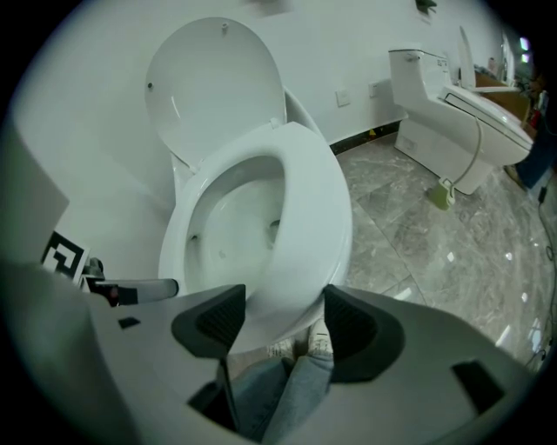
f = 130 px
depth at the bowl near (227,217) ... 14.2 in
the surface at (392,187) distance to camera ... 21.5 in
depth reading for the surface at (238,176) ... 13.0 in
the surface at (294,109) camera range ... 10.0 in
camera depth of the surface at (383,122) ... 26.3 in
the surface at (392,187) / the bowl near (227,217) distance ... 29.9 in
